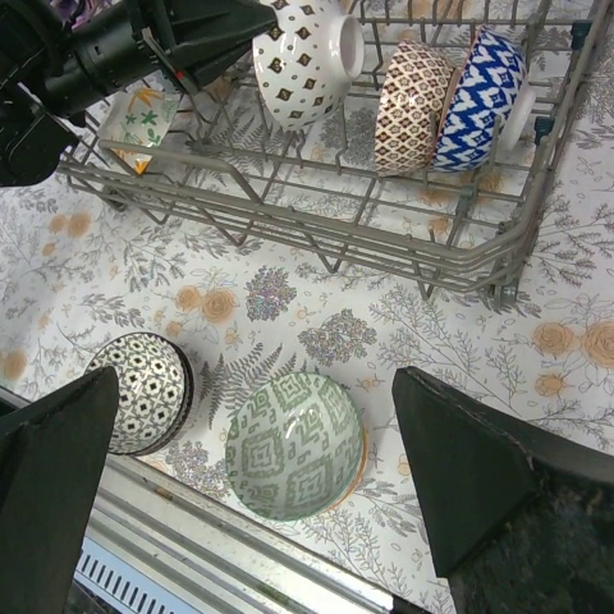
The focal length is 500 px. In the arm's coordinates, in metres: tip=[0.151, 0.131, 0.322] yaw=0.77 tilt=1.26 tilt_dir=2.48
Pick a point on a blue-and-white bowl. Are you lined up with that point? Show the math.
Blue-and-white bowl: at (493, 76)
Where the gripper would land if lowered straight down: (403, 457)
Gap right in the picture ≈ 0.105 m
Gap up in the picture ≈ 0.251 m
Picture right, in the arm's axes = (cos(yaw), sin(yaw)) = (cos(0.77), sin(0.77)) = (0.718, 0.696)
Picture up, in the arm's axes = (-sin(yaw), cos(yaw)) = (-0.696, 0.718)
Move = gap right * picture right + gap up * picture up = 0.105 * (0.718, 0.696) + 0.251 * (-0.696, 0.718) = (-0.099, 0.253) m
New position = tip + move = (0.151, 0.131) + (-0.099, 0.253) = (0.052, 0.384) m
Length of the move = sqrt((-0.099)^2 + 0.253^2) = 0.272 m
Lined up (within 0.02 m)? 0.272 >= 0.02, so no
